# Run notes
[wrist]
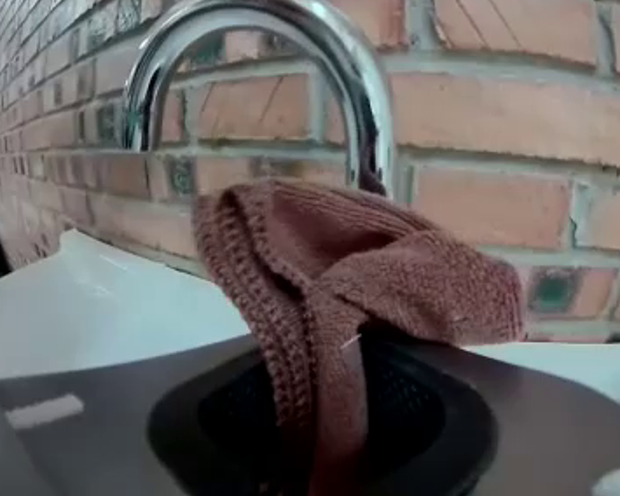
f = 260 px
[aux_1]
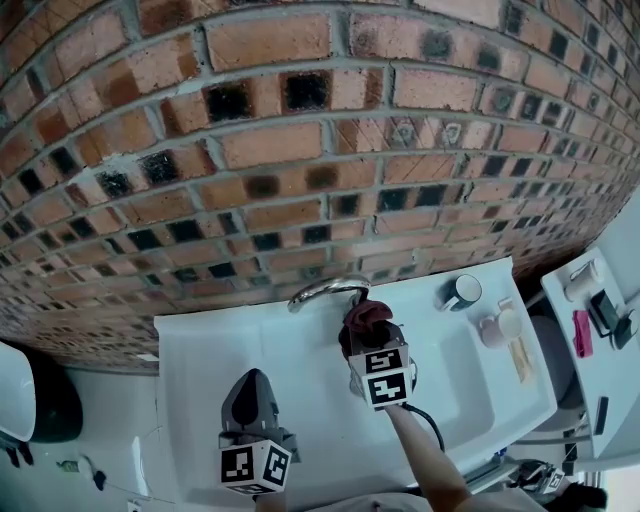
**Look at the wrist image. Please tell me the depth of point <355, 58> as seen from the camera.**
Somewhere near 7.7 cm.

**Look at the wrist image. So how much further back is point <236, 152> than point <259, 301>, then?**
It's 12.1 cm deeper.

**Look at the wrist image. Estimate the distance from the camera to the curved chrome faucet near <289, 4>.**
It's about 7.1 cm away.

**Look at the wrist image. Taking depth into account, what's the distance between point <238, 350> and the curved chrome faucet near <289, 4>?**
Straight line: 12.4 cm.

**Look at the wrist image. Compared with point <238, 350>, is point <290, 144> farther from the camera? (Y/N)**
Y

